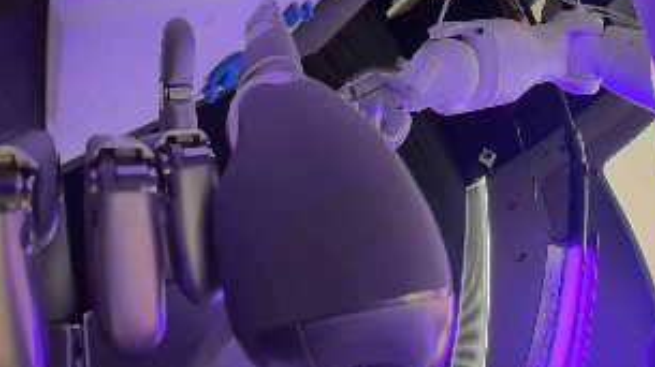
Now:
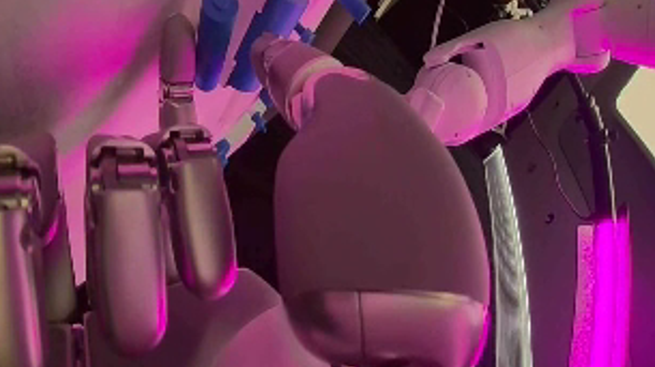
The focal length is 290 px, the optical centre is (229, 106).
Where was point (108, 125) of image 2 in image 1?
out of view
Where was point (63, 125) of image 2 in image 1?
out of view
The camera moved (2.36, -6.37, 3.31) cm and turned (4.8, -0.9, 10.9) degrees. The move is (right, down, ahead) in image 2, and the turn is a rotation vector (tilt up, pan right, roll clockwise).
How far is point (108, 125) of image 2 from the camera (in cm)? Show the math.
Match in image 1: out of view, so can't triangulate
Depth ≈ 13.9 cm
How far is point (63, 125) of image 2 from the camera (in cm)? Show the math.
Match in image 1: out of view, so can't triangulate
Depth ≈ 11.1 cm
